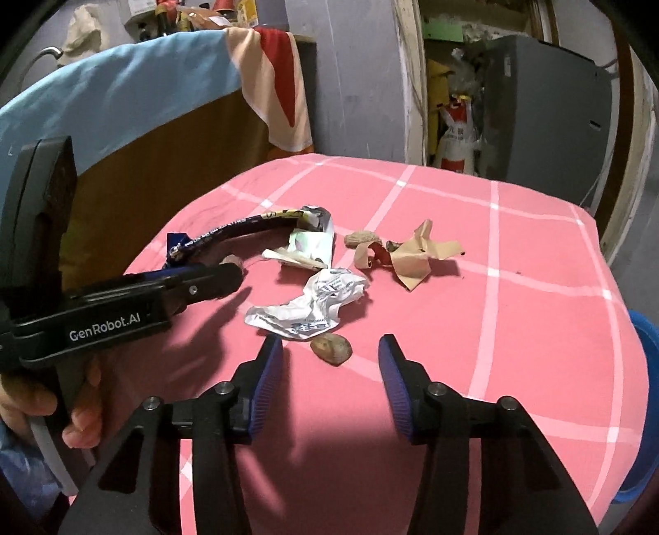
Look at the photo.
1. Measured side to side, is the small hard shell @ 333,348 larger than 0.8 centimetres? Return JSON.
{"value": true}
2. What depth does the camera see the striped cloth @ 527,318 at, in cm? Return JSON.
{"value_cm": 12.0}
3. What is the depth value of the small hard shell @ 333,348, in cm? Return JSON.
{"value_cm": 12.2}
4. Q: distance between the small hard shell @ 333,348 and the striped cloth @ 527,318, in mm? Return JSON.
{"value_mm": 123}
